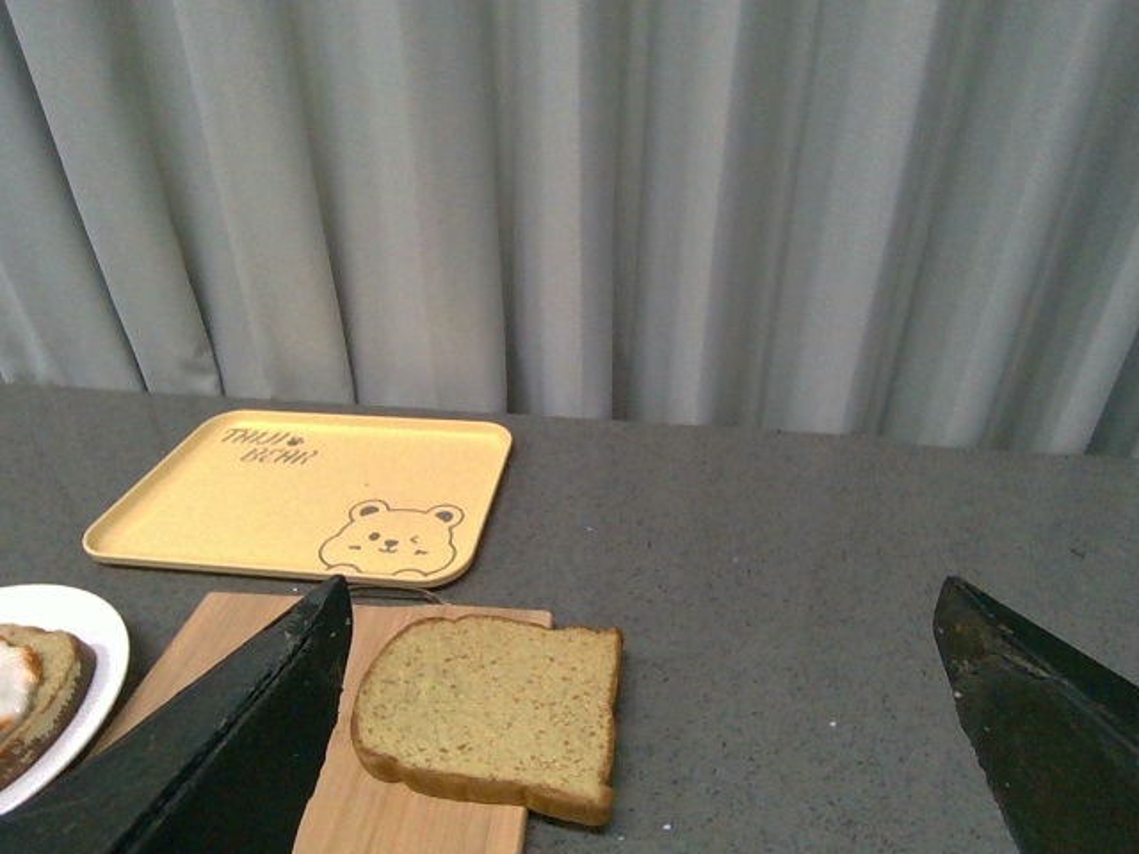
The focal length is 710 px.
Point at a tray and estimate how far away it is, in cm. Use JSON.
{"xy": [369, 499], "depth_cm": 60.7}
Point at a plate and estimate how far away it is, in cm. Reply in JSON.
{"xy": [48, 605], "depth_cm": 46.4}
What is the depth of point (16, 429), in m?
0.711
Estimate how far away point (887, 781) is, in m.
0.379
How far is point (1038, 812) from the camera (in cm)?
8.1
